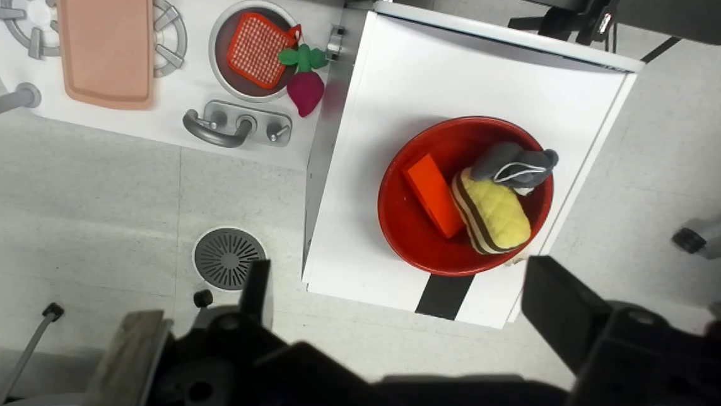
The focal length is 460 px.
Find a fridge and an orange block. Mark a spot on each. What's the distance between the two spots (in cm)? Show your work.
Fridge: pixel (349, 235), depth ≈ 50.8 cm
Orange block: pixel (434, 195), depth ≈ 46.3 cm
Offset across the image ≈ 9.2 cm
Depth offset = 50.8 - 46.3 = 4.5 cm
Straight-line distance = sqrt(offset across the image^2 + depth offset^2) = sqrt(9.2^2 + 4.5^2) = 10.2 cm
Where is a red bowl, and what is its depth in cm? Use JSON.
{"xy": [409, 229], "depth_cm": 48.8}
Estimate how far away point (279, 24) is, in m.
0.79
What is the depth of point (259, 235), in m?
1.47
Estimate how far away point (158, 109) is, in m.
0.83
